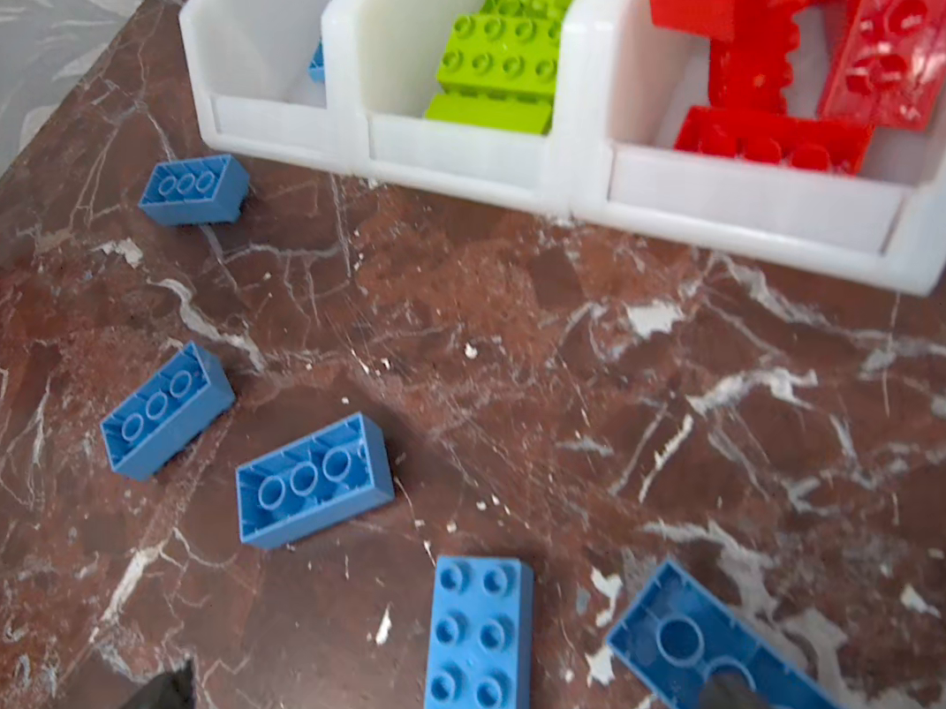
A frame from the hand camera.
Considering only straight-line distance, is the studs-up brick @ (477, 708) more than 20 cm from the gripper's fingertips? No
fingertips past the upside-down brick @ (676, 633) after moving the gripper 3.3 cm forward? No
To bring the studs-up brick @ (477, 708) to the upside-down brick @ (676, 633), is the motion to the right or to the left in the image? right
